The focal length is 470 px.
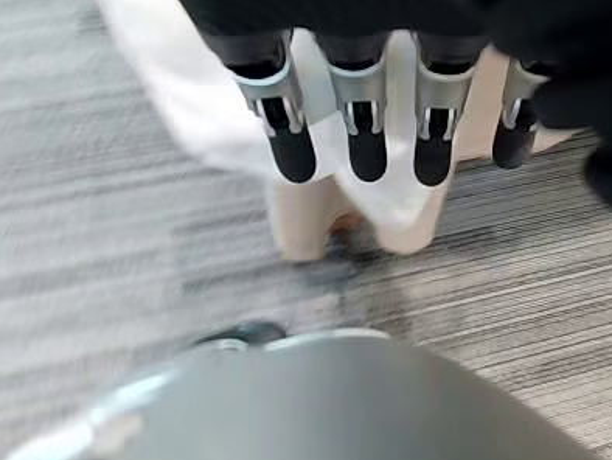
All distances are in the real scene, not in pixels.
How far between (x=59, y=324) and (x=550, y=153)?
0.694 meters

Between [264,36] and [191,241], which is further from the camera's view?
[191,241]

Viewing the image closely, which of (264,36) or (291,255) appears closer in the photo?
(264,36)

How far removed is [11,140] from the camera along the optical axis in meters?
0.683

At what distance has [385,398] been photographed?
0.129 metres

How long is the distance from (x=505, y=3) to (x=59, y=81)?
74.3cm

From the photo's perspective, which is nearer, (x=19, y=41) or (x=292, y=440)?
(x=292, y=440)

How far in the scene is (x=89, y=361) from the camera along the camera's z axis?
0.631 meters

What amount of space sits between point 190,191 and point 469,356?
1.429ft

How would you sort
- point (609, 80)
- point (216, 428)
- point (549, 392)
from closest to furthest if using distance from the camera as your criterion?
1. point (609, 80)
2. point (216, 428)
3. point (549, 392)

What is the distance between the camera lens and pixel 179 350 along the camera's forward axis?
0.630 m

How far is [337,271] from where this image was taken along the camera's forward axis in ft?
2.077

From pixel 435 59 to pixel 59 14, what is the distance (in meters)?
0.733

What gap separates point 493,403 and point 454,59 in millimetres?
94

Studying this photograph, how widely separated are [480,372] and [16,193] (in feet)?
2.125

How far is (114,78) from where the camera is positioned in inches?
27.31

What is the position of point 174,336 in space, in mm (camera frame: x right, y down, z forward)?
(-163, 137, 632)

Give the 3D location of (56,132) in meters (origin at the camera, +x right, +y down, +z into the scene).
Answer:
(-0.316, -0.124, 0.682)

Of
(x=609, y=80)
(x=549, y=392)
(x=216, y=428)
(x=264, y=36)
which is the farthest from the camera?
(x=549, y=392)

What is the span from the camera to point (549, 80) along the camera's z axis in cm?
6.3

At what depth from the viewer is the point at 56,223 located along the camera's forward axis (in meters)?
0.658

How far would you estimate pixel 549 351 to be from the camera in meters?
0.612

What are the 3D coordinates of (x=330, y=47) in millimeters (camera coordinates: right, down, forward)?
(6, -44, 117)
